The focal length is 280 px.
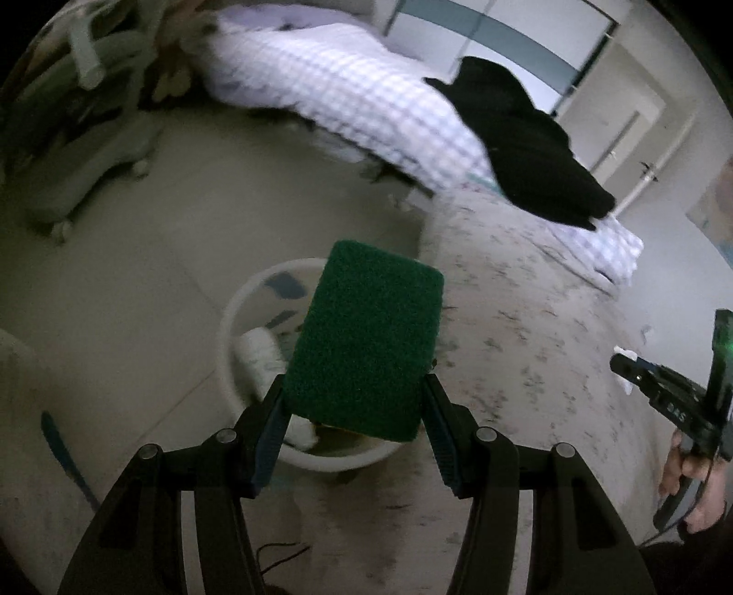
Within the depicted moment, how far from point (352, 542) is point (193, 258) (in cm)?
57.5

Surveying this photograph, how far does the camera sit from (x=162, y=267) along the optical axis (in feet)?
1.587

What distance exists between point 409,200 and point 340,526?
0.899m

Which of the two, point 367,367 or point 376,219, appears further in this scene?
point 376,219

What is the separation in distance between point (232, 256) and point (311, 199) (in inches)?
11.63

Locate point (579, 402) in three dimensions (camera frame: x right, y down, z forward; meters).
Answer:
(0.286, 0.121, 0.266)

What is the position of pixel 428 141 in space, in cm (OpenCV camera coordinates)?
(14.0, -33.6, 48.1)

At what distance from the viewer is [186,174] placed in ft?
2.061

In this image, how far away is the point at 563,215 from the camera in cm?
38.6

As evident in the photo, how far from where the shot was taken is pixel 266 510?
34.1 centimetres

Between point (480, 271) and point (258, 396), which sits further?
point (480, 271)

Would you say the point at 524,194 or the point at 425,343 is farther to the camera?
the point at 524,194

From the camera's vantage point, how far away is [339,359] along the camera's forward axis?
10.5cm

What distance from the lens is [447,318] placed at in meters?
0.262

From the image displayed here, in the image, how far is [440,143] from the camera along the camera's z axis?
47.5cm

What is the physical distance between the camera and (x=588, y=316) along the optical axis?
0.382 meters

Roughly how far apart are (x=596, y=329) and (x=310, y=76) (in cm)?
84.1
